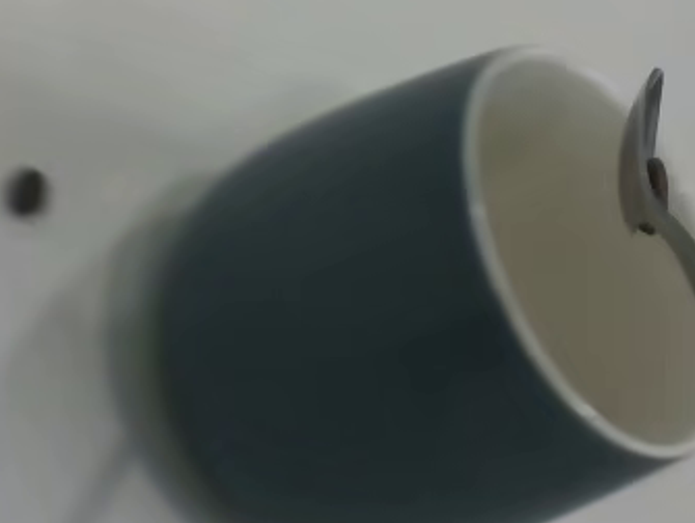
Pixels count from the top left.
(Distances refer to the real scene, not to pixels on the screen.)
What's the straight distance from the spot at (301, 505) over to the spot at (63, 227)? Answer: 7.8 cm
Can you tell how far the spot at (376, 306) is from the camera? Answer: 22.1 cm
Compare the depth of the spot at (602, 235) and the spot at (370, 206); which is closer to the camera? Answer: the spot at (370, 206)
Which is farther away in this picture, the spot at (442, 127) or the spot at (152, 299)? Answer: the spot at (152, 299)
